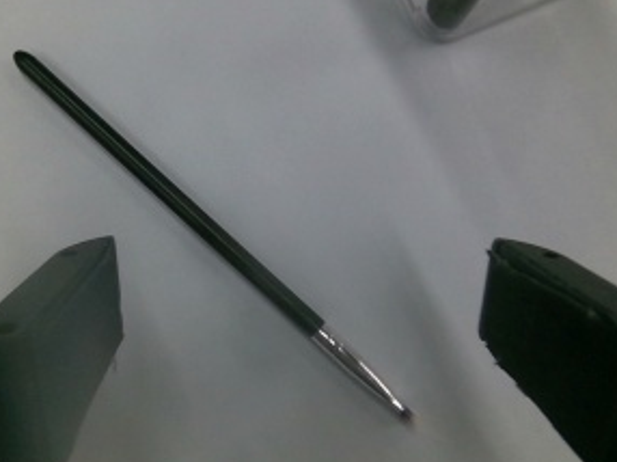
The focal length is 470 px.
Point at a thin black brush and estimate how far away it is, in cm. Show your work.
Location: (201, 227)
Endpoints: (17, 51), (410, 417)
Size in pixels = √((410 − 17)² + (417 − 51)²) = 537 px
Actual size ≈ 15.2 cm
Distance from the camera = focal length × actual size / size in pixels = 470 × 15.2 / 537 = 13.3 cm
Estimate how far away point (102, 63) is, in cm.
13.7
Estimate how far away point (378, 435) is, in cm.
12.9
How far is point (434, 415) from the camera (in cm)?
12.9
